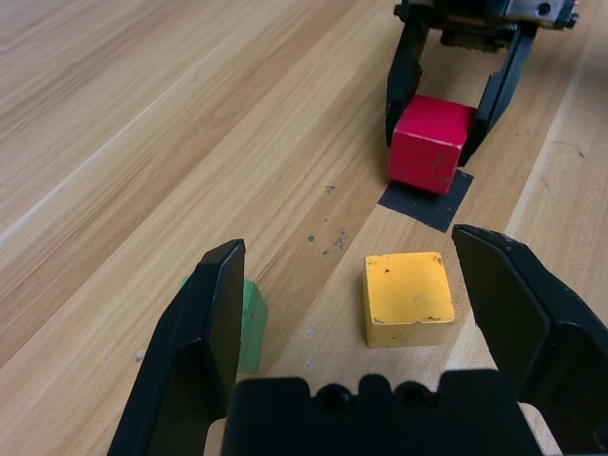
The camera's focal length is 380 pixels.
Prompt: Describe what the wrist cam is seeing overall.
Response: A wood-grain tabletop with a red, a yellow and a green block on it, seen past the camera gripper's own black fingers. At the top, a second black gripper has the red block between its fingers, right by a dark square patch on the table. The green block is partly hidden behind the left near finger.

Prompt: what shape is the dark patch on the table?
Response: Roughly square

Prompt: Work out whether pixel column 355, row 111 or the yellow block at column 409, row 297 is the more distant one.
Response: Seen from the camera, of pixel column 355, row 111 and the yellow block at column 409, row 297 the further one is pixel column 355, row 111.

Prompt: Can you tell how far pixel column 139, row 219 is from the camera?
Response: The camera's distance to pixel column 139, row 219 comes out to 26.5 centimeters.

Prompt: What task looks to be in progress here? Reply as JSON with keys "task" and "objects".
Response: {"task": "two grippers handling colored blocks, one holding a block at a dark square marker", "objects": ["red block", "yellow block", "green block", "dark square marker"]}

